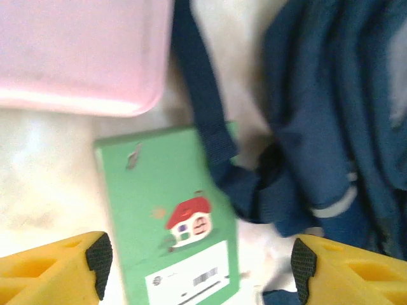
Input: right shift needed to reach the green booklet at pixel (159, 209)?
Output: no
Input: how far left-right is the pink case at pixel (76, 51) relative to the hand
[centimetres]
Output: 5.4 left
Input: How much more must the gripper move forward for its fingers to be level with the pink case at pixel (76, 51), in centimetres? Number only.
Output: 4.5
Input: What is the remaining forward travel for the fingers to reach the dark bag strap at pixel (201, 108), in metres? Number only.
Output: 0.084
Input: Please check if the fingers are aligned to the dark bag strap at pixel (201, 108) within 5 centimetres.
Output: yes
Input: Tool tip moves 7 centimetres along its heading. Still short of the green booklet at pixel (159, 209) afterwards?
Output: no
